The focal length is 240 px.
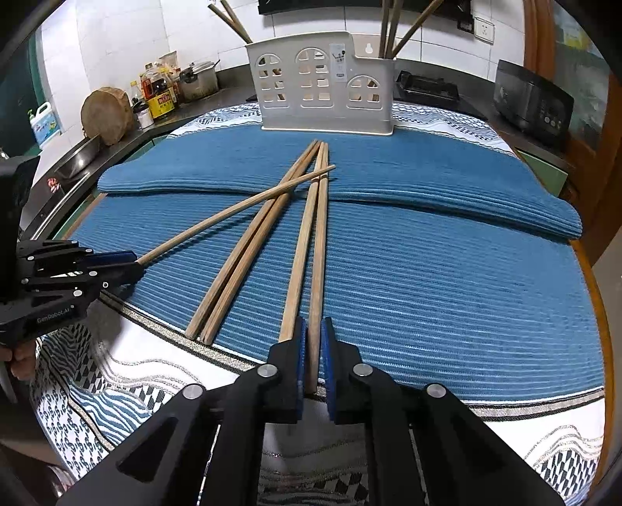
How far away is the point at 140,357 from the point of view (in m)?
0.12

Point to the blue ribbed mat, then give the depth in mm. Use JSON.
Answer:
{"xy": [447, 273], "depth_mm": 141}

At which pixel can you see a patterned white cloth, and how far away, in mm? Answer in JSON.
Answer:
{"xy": [136, 374], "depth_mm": 114}

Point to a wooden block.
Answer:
(107, 115)

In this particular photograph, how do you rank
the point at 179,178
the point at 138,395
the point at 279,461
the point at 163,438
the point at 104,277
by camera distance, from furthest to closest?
1. the point at 179,178
2. the point at 104,277
3. the point at 138,395
4. the point at 279,461
5. the point at 163,438

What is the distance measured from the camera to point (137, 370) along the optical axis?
0.12 meters

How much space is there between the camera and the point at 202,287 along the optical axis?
15.4cm

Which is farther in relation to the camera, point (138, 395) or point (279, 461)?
point (138, 395)

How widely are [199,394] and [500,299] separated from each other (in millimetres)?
175

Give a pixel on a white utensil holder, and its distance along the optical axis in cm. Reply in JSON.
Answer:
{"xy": [323, 86], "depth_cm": 23.4}

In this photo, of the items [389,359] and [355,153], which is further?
[355,153]

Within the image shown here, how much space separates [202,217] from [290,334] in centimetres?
14.6

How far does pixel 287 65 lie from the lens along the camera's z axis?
0.22m

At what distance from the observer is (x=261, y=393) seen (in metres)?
0.07

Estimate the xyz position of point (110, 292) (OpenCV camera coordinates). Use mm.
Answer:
(-179, 24, 159)

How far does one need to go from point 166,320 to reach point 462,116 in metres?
0.56

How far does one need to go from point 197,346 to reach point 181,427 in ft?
0.27

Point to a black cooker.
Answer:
(533, 101)

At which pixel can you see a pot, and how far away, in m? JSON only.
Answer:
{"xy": [198, 80], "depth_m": 0.767}

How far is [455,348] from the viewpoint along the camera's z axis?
0.11 m

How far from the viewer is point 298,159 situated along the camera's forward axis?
0.735 feet

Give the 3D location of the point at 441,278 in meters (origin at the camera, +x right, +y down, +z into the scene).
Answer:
(0.085, 0.008, 0.139)

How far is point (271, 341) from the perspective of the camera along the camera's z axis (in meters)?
0.13
